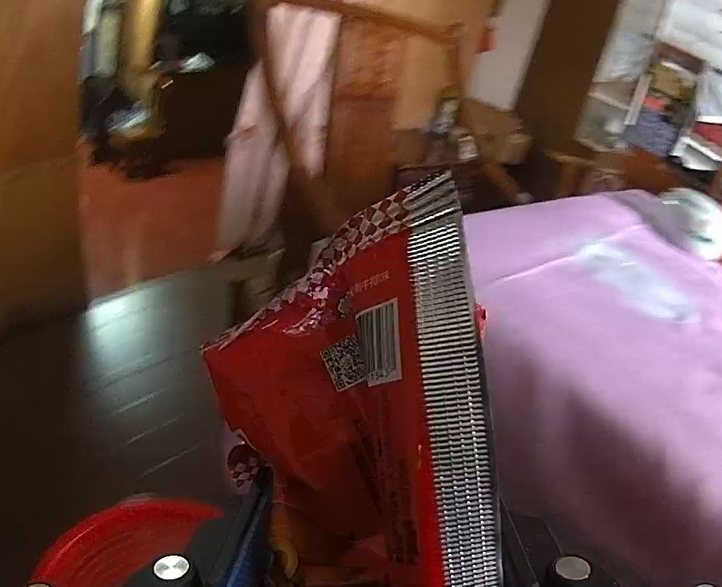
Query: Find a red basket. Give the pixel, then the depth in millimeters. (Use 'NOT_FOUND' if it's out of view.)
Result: x=120, y=559, 299 mm
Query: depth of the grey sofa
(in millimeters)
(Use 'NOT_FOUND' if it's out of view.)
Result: NOT_FOUND
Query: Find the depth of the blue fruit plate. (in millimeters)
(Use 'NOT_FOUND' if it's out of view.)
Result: NOT_FOUND
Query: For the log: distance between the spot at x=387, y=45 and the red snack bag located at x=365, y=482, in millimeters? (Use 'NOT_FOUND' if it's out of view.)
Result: 915
